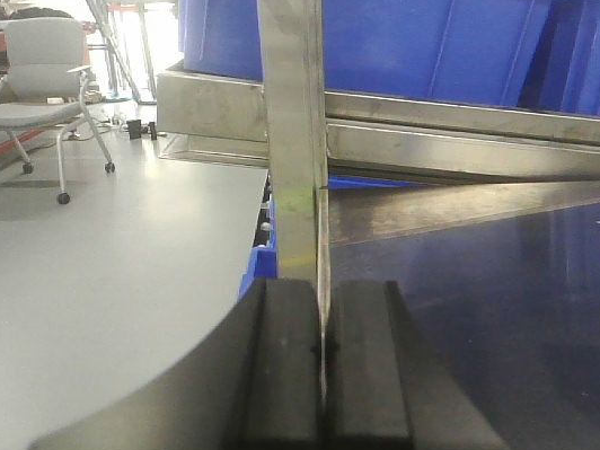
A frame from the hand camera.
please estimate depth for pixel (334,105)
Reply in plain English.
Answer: Measured from the camera, pixel (334,105) is 62.4 centimeters away.
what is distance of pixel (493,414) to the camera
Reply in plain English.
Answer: The distance between the lens and pixel (493,414) is 30.3 centimeters.
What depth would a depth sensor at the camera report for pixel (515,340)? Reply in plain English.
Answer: Looking through the camera, pixel (515,340) is about 34.9 centimeters away.
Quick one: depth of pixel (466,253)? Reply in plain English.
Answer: The distance between the lens and pixel (466,253) is 46.1 centimeters.
